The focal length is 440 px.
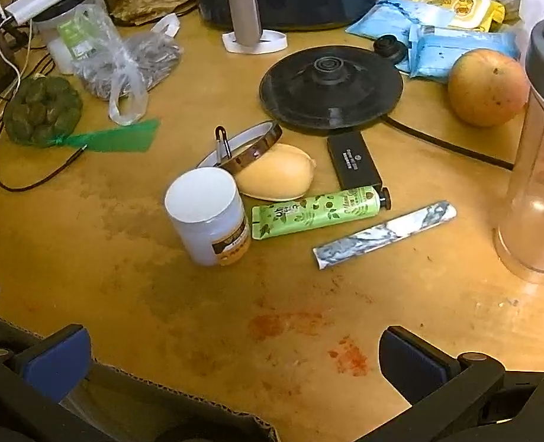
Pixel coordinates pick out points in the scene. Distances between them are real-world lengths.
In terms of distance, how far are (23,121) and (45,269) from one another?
7.68 inches

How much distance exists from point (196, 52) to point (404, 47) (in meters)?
0.243

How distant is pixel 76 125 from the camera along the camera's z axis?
1.441 ft

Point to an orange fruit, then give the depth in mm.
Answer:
(487, 87), 331 mm

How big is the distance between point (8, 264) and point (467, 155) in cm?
40.4

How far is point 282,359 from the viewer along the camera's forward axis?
26.1cm

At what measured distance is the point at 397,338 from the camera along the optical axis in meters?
0.113

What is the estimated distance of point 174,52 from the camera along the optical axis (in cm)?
47.3

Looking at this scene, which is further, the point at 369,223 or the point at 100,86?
the point at 100,86

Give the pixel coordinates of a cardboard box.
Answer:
(147,395)

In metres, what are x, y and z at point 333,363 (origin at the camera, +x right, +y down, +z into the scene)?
(0.038, 0.086, 0.257)

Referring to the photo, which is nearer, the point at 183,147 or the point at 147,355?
the point at 147,355

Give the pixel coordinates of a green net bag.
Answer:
(43, 111)

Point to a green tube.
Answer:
[318,212]

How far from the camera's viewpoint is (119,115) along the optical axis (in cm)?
42.7

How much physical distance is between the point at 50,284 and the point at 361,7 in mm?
455

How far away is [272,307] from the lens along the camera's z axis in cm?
28.4

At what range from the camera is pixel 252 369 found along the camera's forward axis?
0.848 feet

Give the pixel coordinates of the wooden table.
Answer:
[448, 342]

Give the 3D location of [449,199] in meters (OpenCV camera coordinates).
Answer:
(0.136, -0.017, 0.319)

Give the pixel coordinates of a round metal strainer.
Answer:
[244, 152]

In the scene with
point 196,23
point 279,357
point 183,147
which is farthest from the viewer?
point 196,23

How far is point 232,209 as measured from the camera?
280 mm
